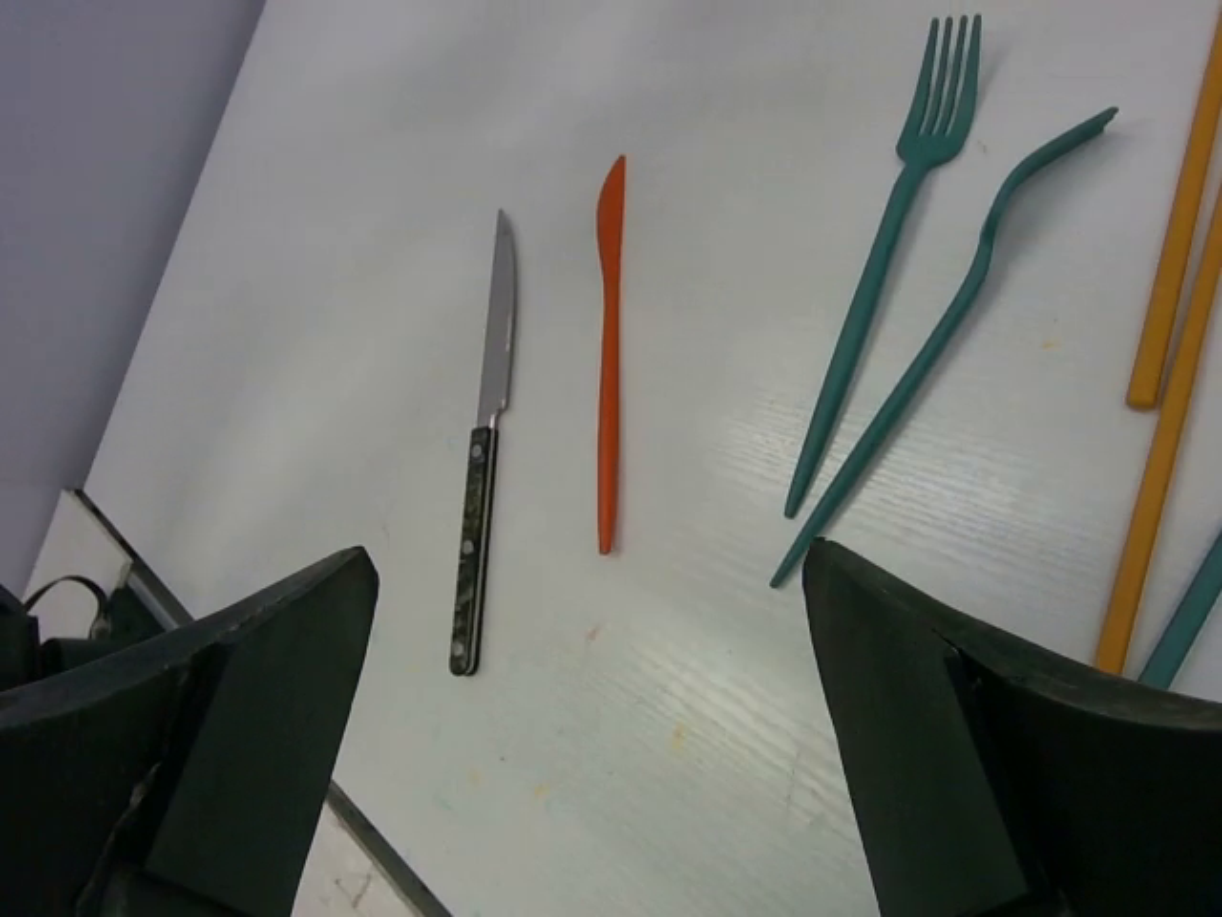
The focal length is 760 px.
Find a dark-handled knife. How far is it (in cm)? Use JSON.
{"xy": [484, 440], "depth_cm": 35.8}
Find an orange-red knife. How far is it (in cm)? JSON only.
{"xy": [610, 352], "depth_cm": 32.8}
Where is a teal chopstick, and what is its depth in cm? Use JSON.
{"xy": [1184, 623], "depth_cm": 19.0}
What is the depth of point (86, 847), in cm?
6.9
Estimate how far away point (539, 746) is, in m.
0.309
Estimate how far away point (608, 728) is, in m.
0.290
